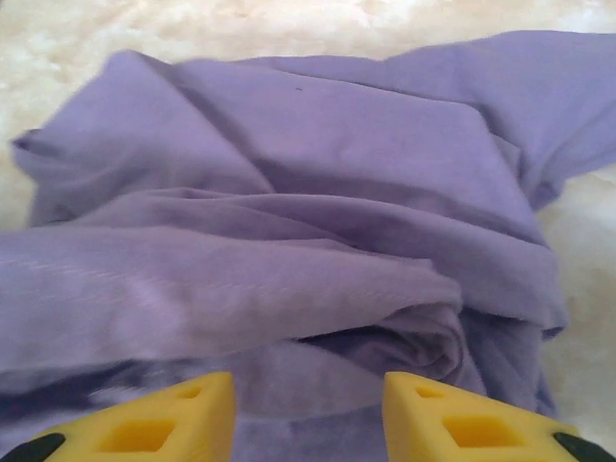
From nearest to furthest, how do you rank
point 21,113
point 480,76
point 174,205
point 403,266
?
point 403,266 → point 174,205 → point 480,76 → point 21,113

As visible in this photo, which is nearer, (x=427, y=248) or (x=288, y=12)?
(x=427, y=248)

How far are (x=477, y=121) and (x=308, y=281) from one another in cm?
11.1

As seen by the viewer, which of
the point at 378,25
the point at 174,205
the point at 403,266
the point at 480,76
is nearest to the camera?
the point at 403,266

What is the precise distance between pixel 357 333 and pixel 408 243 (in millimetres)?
41

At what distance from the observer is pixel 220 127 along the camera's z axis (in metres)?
0.217

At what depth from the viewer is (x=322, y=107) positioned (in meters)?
0.205

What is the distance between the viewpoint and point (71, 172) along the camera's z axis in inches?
9.05

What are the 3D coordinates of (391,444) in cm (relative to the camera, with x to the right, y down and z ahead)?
(1.8, 4.7, 8.7)

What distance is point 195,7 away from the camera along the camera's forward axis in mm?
337

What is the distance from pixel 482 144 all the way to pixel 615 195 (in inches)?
3.32

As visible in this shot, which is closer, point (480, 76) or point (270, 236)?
point (270, 236)

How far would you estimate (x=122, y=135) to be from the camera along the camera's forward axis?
8.82 inches

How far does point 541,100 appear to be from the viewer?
184mm

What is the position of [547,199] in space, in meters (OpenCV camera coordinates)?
(0.120, -0.016, 0.200)

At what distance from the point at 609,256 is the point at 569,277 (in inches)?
0.79

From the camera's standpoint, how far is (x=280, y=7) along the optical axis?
1.003 feet

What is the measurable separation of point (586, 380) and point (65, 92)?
434 millimetres

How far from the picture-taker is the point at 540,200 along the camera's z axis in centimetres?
19.9

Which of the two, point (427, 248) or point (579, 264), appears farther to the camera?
point (579, 264)

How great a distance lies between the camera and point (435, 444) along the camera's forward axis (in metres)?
0.061

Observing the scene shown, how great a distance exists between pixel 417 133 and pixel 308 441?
0.135 metres

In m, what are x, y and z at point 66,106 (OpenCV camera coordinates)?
(-0.155, -0.080, 0.257)
